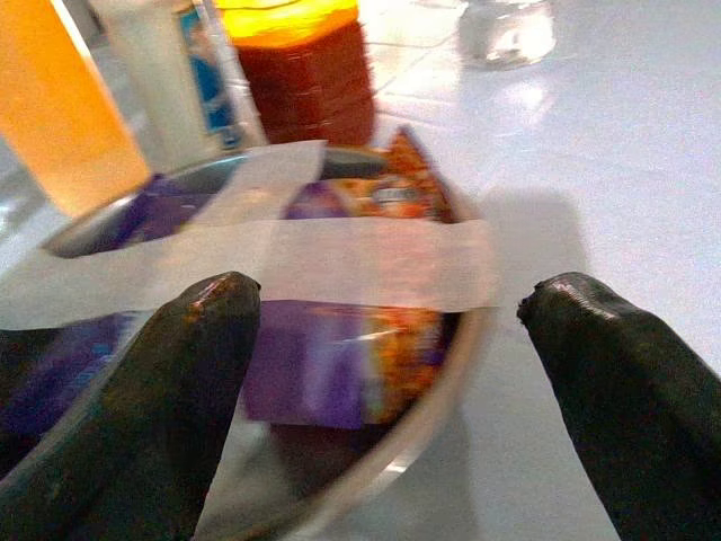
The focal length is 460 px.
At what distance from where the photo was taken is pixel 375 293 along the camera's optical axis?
0.121m

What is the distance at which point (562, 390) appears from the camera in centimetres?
8.7

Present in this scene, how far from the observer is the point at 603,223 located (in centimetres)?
17.7

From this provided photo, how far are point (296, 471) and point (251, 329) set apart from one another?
0.044 metres

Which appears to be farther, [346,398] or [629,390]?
[346,398]

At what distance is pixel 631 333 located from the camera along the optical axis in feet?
0.222

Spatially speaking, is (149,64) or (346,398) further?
(149,64)

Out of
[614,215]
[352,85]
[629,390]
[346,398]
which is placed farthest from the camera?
[352,85]

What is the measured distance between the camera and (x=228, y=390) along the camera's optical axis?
83mm

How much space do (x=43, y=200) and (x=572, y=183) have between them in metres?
0.289

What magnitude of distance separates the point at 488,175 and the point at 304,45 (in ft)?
0.343

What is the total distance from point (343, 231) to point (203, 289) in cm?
6.0

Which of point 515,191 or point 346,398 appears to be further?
point 515,191

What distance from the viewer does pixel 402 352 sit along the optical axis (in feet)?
0.361

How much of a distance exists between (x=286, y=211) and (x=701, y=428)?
126 millimetres

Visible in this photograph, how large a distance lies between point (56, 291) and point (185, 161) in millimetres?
113

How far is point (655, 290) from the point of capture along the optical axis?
0.148m

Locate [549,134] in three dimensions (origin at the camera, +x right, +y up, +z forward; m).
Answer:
(0.103, 0.068, 0.234)

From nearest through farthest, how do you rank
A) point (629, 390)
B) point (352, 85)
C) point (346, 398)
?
point (629, 390) < point (346, 398) < point (352, 85)

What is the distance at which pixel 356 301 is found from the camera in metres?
0.119

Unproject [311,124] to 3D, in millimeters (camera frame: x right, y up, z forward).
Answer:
(-22, 72, 232)

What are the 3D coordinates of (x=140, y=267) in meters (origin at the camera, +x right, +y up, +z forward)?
(-0.069, -0.001, 0.146)

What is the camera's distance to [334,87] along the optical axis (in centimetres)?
22.5
